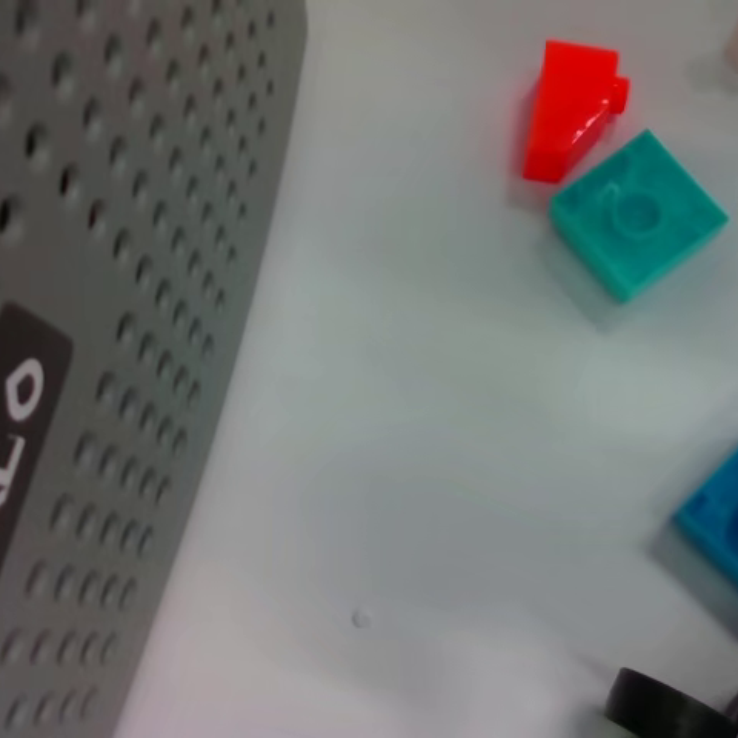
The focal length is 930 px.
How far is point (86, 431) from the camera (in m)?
0.148
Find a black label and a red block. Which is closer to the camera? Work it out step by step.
Black label: pixel (28, 357), depth: about 12.5 cm
Red block: pixel (581, 88), depth: about 24.1 cm
Comparison: 12.5 < 24.1
Closer: black label
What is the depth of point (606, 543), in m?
0.224
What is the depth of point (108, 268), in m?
0.143
